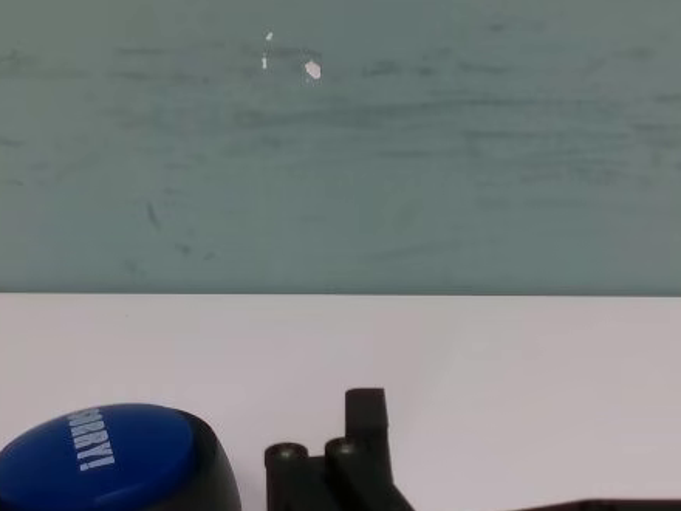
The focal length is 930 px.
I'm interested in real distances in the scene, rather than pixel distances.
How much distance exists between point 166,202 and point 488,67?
0.645 feet

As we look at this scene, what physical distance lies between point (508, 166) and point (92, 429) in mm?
260

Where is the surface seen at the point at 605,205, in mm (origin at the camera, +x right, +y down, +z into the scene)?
(133, -25, 471)

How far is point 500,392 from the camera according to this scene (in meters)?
0.40

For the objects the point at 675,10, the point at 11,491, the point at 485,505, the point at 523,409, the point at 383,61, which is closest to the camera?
the point at 11,491

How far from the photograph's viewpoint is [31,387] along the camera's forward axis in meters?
0.45

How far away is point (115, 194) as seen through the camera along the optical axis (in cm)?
54.3

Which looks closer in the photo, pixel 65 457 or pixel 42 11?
pixel 65 457

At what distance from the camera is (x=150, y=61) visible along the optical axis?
509 millimetres

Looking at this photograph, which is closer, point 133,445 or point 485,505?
point 133,445

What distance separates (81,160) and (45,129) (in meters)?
0.03

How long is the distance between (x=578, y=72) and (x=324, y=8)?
129 millimetres

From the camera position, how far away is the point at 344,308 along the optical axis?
500mm

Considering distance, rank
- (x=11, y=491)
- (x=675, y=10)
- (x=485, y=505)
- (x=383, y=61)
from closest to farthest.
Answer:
(x=11, y=491)
(x=485, y=505)
(x=675, y=10)
(x=383, y=61)

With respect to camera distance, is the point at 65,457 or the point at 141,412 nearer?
the point at 65,457

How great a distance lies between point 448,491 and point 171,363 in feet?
0.58

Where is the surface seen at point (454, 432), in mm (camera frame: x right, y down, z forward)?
(45, 70, 368)

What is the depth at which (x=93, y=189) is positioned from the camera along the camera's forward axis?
0.55 m

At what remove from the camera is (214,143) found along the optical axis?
0.52m

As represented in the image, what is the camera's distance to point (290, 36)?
0.48 m

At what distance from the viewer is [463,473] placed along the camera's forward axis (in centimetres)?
33.9

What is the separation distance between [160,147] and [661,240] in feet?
0.89

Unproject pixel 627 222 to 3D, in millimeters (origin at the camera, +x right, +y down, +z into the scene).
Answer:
(144, -17, 472)
